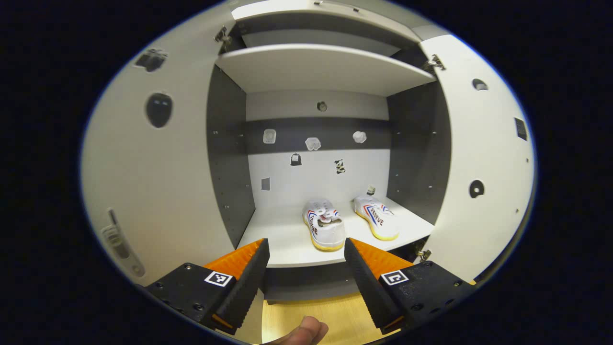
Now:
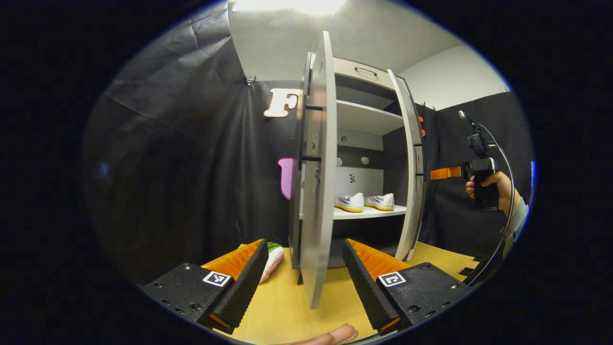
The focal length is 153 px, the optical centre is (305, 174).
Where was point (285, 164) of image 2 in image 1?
hidden
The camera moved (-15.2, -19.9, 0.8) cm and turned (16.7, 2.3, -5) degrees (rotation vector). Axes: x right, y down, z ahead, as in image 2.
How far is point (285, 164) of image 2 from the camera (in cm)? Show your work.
In image 1: hidden, so can't triangulate
Depth ~ 89.4 cm
